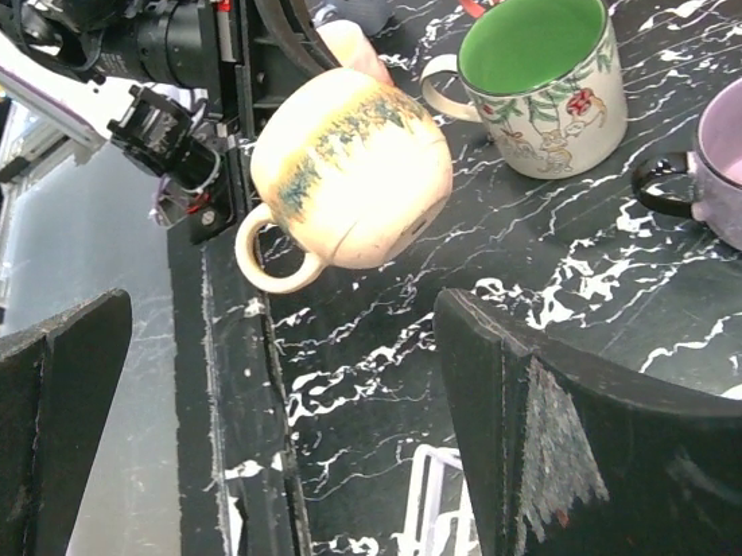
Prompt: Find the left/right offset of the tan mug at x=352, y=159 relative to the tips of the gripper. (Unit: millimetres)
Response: right: 29

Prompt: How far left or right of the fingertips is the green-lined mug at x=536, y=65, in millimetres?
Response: right: 196

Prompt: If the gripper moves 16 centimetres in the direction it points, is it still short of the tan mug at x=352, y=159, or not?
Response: No.

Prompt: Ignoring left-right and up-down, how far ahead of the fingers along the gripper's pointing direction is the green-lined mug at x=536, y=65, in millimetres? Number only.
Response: 296

